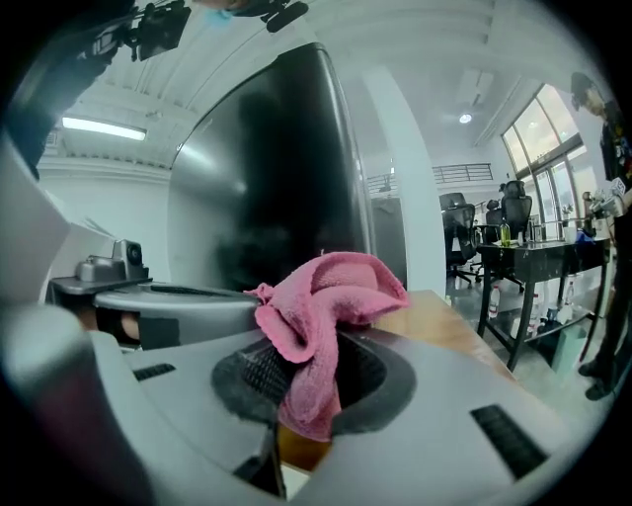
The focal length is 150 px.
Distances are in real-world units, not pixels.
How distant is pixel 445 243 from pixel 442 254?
118.2 cm

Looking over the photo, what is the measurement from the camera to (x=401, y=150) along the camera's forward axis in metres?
0.735

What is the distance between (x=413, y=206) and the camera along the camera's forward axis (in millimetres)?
742

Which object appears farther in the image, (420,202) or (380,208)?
(380,208)

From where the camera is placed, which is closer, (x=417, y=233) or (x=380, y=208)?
(x=417, y=233)

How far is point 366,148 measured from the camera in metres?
4.998

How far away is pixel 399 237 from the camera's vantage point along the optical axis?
1158 millimetres

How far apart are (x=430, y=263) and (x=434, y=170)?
6.487 metres

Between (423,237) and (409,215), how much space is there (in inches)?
5.80

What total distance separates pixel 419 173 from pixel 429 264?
53.1cm

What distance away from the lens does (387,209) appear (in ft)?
3.917

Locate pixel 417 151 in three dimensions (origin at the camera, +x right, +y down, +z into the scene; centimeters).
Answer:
(62.5, -58.6, 69.2)

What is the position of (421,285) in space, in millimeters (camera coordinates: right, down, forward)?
(634, 210, 752)

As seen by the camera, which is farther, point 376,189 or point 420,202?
point 376,189

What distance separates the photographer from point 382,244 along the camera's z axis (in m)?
1.233

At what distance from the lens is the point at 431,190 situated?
685 mm

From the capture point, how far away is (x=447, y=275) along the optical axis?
62.14 inches

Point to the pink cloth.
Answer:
(326,297)
